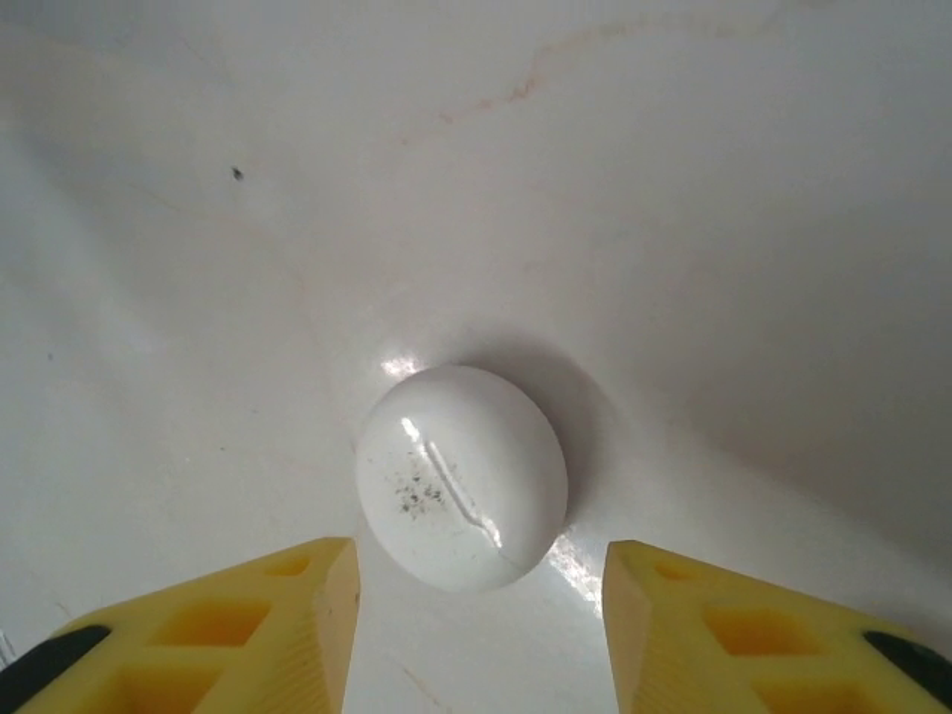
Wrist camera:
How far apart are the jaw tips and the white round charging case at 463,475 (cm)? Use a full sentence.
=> The white round charging case at 463,475 lies roughly 2.4 cm from the fingertips.
